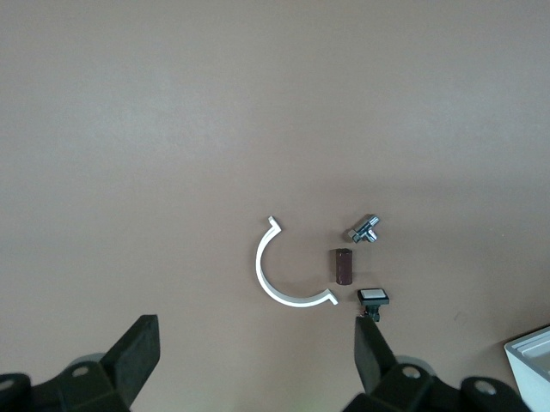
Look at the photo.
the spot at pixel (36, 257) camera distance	60.2 cm
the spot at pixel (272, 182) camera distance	58.8 cm
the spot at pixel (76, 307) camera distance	62.1 cm
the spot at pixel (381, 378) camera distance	11.5 cm
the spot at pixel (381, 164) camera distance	58.7 cm
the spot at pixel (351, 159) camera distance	58.4 cm
